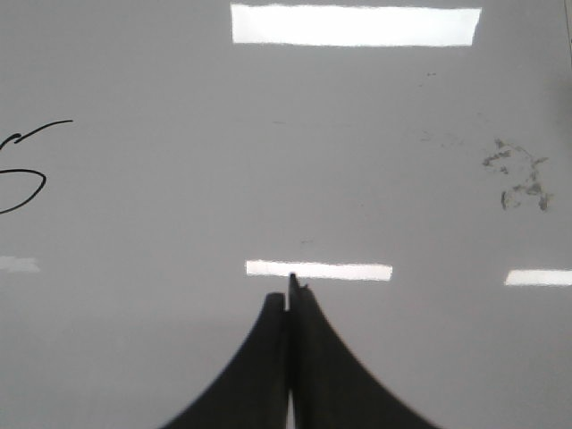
So how far away from us is the surface at 113,21 in this picture? (Unit: inches)
Answer: 14.8
Find the distance between the surface at 155,280 and the camera. (Unit: inches)
Answer: 13.1
How far do you reckon the surface at 19,345 is from the surface at 556,137? (Unit: inches)
Answer: 17.4
